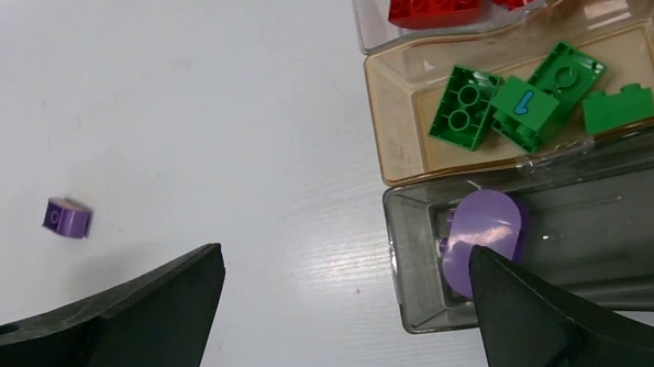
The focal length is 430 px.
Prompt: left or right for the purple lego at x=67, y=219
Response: left

